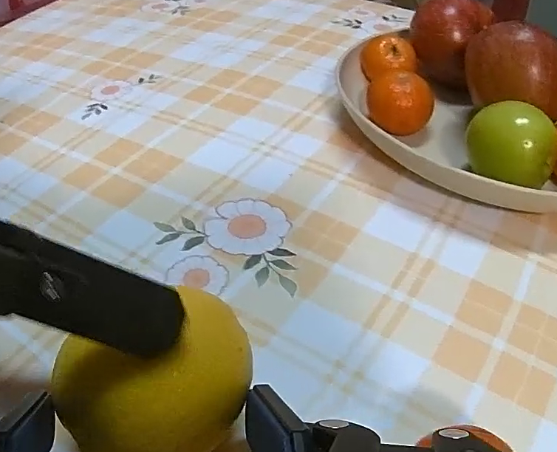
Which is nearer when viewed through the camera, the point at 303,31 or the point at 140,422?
the point at 140,422

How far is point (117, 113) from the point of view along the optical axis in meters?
0.342

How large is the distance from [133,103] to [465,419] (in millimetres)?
279

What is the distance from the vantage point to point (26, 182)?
289 millimetres

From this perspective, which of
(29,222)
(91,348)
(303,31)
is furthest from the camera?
(303,31)

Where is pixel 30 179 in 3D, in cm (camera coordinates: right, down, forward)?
(-13.9, -2.8, 29.1)

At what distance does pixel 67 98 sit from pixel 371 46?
212 mm

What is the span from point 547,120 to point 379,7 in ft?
0.970

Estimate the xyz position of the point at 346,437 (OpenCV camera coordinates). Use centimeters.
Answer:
(1.4, 3.8, 9.5)

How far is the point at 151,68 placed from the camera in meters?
0.394

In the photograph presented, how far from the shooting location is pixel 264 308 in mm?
219

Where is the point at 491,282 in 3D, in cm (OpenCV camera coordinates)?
(9.4, 2.2, 22.8)

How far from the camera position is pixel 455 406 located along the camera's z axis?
0.183 meters

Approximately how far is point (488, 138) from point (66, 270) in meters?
0.211

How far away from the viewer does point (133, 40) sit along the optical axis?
0.440 meters

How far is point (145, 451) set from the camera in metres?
0.123

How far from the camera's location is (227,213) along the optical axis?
264 mm

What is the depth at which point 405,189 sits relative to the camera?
0.905 feet

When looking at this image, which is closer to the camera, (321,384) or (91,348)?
(91,348)

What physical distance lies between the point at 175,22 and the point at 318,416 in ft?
1.276

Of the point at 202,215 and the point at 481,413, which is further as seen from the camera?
the point at 202,215

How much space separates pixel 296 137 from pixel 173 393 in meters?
0.212

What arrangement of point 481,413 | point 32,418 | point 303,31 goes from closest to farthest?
point 32,418, point 481,413, point 303,31
